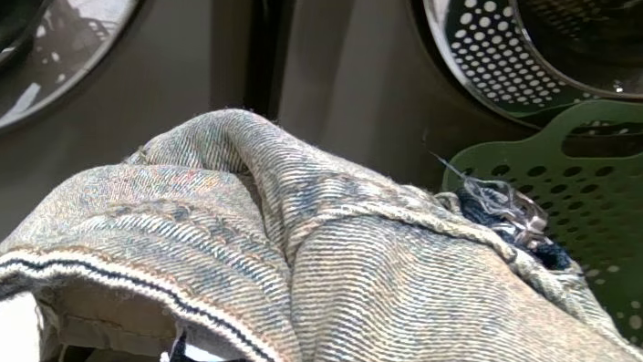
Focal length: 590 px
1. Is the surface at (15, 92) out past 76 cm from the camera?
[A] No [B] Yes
[A]
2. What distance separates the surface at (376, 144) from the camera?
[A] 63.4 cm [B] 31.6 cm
[A]
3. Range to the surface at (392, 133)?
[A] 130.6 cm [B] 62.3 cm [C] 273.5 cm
[B]
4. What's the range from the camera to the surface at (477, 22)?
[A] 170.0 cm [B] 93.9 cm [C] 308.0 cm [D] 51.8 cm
[D]
